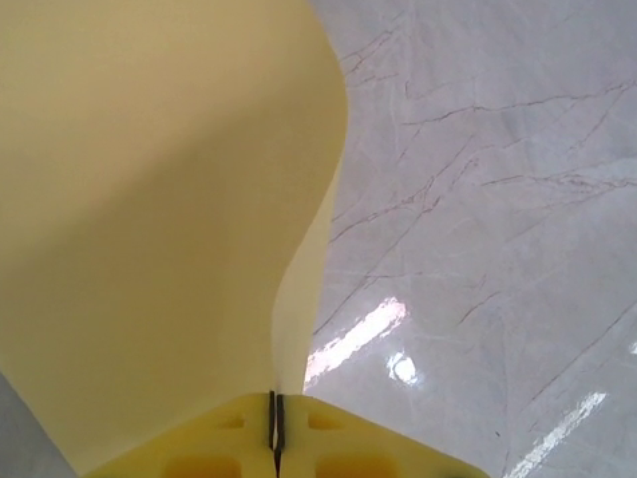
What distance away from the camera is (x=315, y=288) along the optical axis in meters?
0.14

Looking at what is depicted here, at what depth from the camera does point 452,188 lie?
0.535ft

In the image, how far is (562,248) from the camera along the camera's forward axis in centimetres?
18.4

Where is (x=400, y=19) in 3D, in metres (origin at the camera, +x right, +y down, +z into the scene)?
(0.024, -0.065, 0.156)

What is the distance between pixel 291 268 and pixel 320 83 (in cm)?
5.1

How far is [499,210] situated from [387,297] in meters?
0.05

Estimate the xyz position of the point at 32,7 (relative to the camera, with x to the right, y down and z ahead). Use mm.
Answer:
(-64, -52, 111)

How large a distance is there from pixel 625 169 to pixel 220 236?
0.507 ft

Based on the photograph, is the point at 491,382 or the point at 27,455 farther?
the point at 491,382

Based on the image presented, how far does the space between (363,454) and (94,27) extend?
0.11 meters

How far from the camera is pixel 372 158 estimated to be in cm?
15.0

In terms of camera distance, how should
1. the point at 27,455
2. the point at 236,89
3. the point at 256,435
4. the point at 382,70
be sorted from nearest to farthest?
the point at 256,435
the point at 27,455
the point at 236,89
the point at 382,70

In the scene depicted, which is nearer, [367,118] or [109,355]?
[109,355]

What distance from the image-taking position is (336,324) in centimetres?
14.4

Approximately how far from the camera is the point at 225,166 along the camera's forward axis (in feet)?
0.43

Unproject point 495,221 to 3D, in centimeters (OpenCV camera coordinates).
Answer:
(5.5, -0.6, 17.0)

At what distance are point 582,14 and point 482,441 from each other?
0.15 meters

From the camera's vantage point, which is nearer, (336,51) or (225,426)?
(225,426)

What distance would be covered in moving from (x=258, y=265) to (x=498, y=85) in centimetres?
10.0

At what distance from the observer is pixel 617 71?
0.20 metres

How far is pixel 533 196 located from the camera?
0.18 metres

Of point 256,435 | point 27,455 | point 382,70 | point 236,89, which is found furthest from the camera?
point 382,70

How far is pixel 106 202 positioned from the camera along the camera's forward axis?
0.386 ft
